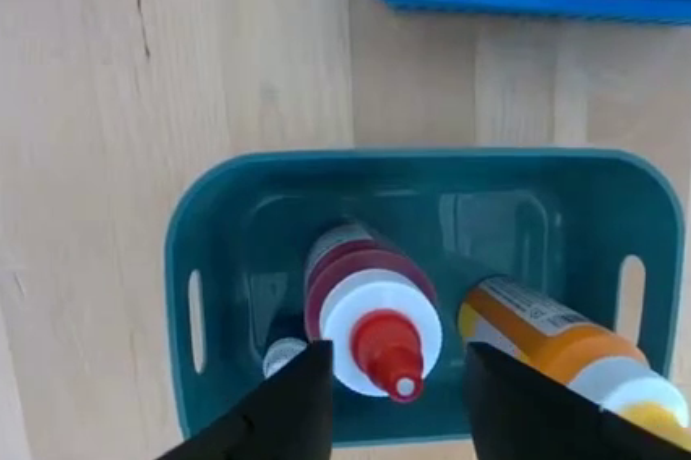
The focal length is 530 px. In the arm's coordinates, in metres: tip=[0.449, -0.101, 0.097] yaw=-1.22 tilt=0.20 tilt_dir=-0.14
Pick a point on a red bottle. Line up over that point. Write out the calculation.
Red bottle: at (367, 324)
Where the gripper would land: (408, 365)
Offset right in the picture: about -0.008 m
Offset up in the picture: about 0.007 m
Picture right, in the arm's axes = (cos(yaw), sin(yaw)) = (cos(-1.22), sin(-1.22)) = (0.344, -0.939)
Picture up, in the arm's axes = (-sin(yaw), cos(yaw)) = (0.939, 0.344)
Move = offset right * picture right + offset up * picture up = -0.008 * (0.344, -0.939) + 0.007 * (0.939, 0.344) = (0.004, 0.010) m
New position = tip + move = (0.449, -0.101) + (0.004, 0.010) = (0.453, -0.091) m
Distance to move = sqrt(0.004^2 + 0.010^2) = 0.011 m
Lined up before the move (within 0.02 m)? 0.011 < 0.02, so yes
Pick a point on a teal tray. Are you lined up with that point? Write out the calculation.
Teal tray: at (211, 245)
Where the gripper would land: (408, 365)
Offset right in the picture: about -0.053 m
Offset up in the picture: about 0.015 m
Picture right, in the arm's axes = (cos(yaw), sin(yaw)) = (cos(-1.22), sin(-1.22)) = (0.344, -0.939)
Picture up, in the arm's axes = (-sin(yaw), cos(yaw)) = (0.939, 0.344)
Move = offset right * picture right + offset up * picture up = -0.053 * (0.344, -0.939) + 0.015 * (0.939, 0.344) = (-0.004, 0.055) m
New position = tip + move = (0.449, -0.101) + (-0.004, 0.055) = (0.445, -0.046) m
Distance to move = sqrt((-0.004)^2 + 0.055^2) = 0.055 m
Lined up (within 0.02 m)? 0.055 >= 0.02, so no
